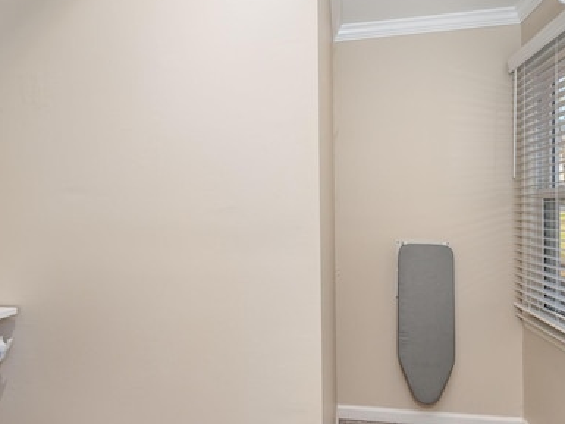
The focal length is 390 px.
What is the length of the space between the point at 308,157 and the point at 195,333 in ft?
2.09

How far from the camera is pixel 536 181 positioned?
2.33 m

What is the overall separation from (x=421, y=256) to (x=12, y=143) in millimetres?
2222

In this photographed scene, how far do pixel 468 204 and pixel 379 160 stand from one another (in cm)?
60

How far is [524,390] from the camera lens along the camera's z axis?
2.48 metres

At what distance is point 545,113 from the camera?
2.24 meters

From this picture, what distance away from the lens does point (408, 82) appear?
102 inches

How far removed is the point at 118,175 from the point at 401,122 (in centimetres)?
192

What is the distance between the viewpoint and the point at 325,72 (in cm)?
146

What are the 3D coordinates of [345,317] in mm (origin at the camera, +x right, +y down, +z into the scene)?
(399, 695, 2597)

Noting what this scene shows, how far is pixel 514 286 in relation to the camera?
8.20 feet

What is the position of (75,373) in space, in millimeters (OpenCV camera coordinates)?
(-695, 541, 1244)

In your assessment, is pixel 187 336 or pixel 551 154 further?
pixel 551 154

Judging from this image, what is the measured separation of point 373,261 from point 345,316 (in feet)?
1.31

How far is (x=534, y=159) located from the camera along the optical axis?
7.65 ft

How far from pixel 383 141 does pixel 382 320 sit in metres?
1.15

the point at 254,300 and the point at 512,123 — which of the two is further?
the point at 512,123

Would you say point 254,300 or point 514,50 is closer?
point 254,300

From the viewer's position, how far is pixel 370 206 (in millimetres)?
2606

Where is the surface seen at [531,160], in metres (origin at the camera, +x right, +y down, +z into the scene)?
(1.39, -0.28, 2.35)

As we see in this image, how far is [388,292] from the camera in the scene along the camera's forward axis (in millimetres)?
2584
